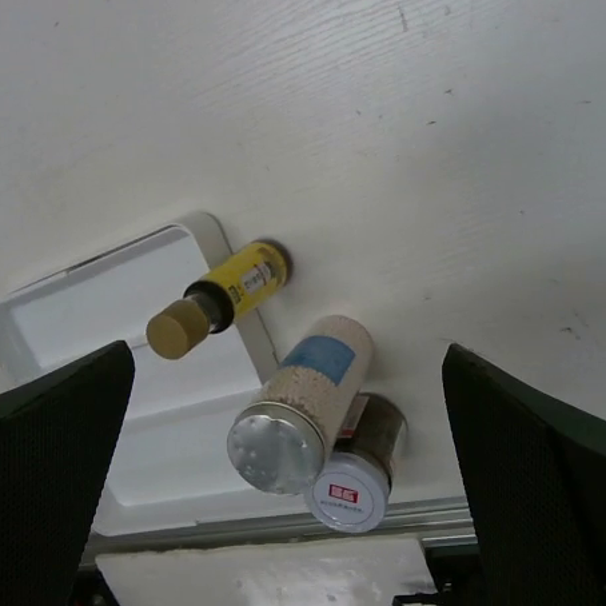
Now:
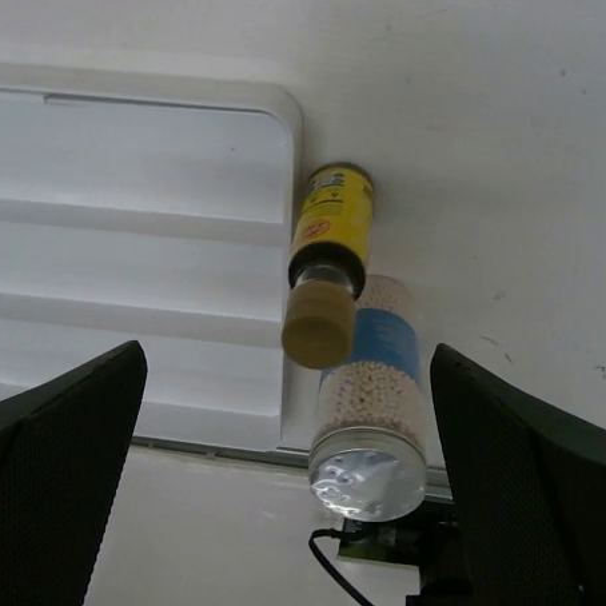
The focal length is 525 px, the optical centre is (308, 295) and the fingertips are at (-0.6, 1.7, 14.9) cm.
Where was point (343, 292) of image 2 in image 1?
[189, 301]
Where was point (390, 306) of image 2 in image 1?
[324, 332]
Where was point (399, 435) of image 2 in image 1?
[295, 410]
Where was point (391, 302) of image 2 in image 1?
[327, 330]
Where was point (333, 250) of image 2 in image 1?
[198, 284]
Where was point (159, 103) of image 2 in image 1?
[120, 247]
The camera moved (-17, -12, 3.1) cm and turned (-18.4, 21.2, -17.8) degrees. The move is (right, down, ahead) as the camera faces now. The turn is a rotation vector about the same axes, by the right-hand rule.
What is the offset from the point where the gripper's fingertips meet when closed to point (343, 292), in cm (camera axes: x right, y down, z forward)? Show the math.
In image 1: (189, 301)
Lens distortion: small
Corrected for the turn = (189, 301) rotated by (18.4, -21.2, 17.8) degrees = (-26, 30)
Disparity in x = -26 − 343 = -369 px
Pixels from centre = -26 − 308 = -334 px
Depth = (focal length × move right − pixels from centre × move ahead) ÷ disparity = (525 × (-17) − (-334) × 3.1) ÷ (-369) = (-8925 − (-1035.4)) ÷ (-369) = -7889.6 ÷ (-369) = 21.4 cm
Right of the camera = (x − centre x) × depth ÷ focal length = (343 − 308) × 21.4 ÷ 525 = 1.4 cm
Down from the camera = (y − centre y) × depth ÷ focal length = (292 − 295) × 21.4 ÷ 525 = -0.1 cm
From the fingertips = (right, down, depth) − fingertips = (1.4, -0.1, 21.4) − (-0.6, 1.7, 14.9) = (2.0, -1.8, 6.5) cm
Would the fingertips close on that exact spot? no
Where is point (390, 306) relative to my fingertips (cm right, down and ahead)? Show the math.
In image 1: (324, 332)
Lens distortion: small
Corrected for the turn = (324, 332) rotated by (18.4, -21.2, 17.8) degrees = (136, 129)
Disparity in x = 136 − 390 = -254 px
Pixels from centre = 136 − 308 = -172 px
Depth = (focal length × move right − pixels from centre × move ahead) ÷ disparity = (525 × (-17) − (-172) × 3.1) ÷ (-254) = (-8925 − (-533.2)) ÷ (-254) = -8391.8 ÷ (-254) = 33.0 cm
Right of the camera = (x − centre x) × depth ÷ focal length = (390 − 308) × 33.0 ÷ 525 = 5.2 cm
Down from the camera = (y − centre y) × depth ÷ focal length = (306 − 295) × 33.0 ÷ 525 = 0.7 cm
From the fingertips = (right, down, depth) − fingertips = (5.2, 0.7, 33.0) − (-0.6, 1.7, 14.9) = (5.8, -1.0, 18.1) cm
Would the fingertips close on that exact spot? no
